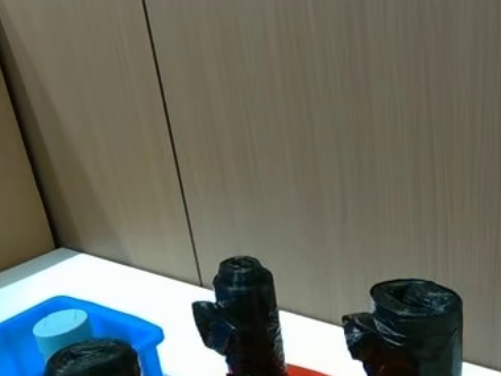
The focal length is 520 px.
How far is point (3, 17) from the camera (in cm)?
80.5
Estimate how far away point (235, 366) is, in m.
0.34
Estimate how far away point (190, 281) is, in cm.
73.0
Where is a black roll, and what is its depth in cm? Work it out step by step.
Location: (239, 326)
Edges: (198, 329), (278, 318)
Apparent size = √((278 - 198)² + (329 - 318)²) = 81 px
True size ≈ 5.2 cm
Distance from the camera = focal length · true size / apparent size = 520 · 5.2 / 81 = 33.4 cm
